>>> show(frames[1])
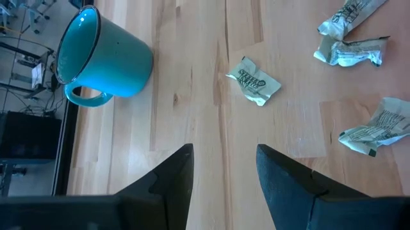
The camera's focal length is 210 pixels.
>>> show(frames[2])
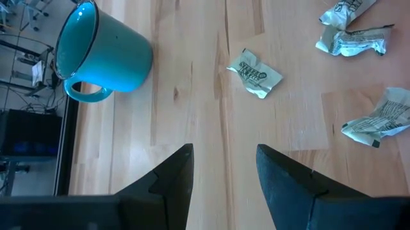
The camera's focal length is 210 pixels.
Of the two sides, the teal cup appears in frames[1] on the left.
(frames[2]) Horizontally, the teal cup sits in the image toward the left.
